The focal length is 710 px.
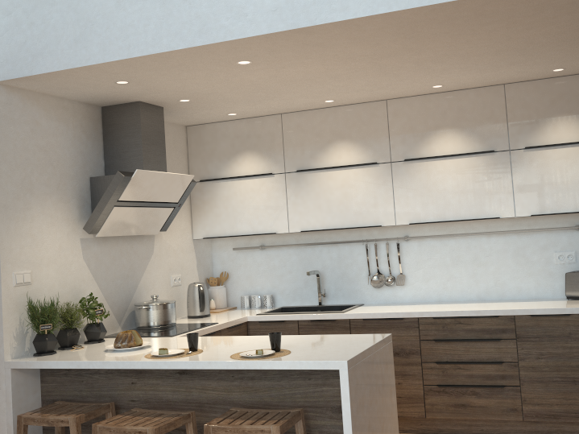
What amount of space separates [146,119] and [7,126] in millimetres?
987

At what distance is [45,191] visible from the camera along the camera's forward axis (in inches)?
172

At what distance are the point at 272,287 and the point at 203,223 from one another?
79 centimetres

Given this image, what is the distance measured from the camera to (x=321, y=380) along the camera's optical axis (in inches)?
139

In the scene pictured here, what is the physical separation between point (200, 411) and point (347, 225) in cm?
210

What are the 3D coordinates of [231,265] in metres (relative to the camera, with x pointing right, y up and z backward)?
(-0.50, -0.41, -6.16)

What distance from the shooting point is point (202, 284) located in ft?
18.2

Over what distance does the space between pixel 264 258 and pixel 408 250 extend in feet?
4.06

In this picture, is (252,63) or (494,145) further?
(494,145)

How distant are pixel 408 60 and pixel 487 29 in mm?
651

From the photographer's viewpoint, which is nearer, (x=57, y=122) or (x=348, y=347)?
(x=348, y=347)

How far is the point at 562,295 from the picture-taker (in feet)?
16.8

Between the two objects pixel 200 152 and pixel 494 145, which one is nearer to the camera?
pixel 494 145

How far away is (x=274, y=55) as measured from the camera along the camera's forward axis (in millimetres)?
3822

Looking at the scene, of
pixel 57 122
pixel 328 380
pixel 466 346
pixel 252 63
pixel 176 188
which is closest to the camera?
pixel 328 380

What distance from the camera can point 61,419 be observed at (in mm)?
3673

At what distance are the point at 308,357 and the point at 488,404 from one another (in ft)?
6.30

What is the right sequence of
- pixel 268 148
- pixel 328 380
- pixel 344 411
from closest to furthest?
pixel 344 411
pixel 328 380
pixel 268 148

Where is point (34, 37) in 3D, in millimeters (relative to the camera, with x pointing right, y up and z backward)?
(-1399, 986, -3933)

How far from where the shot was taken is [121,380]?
397cm

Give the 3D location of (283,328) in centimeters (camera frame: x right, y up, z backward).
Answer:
(-5, -82, -533)

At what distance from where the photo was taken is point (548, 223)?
5159 mm

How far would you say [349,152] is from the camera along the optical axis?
5416mm
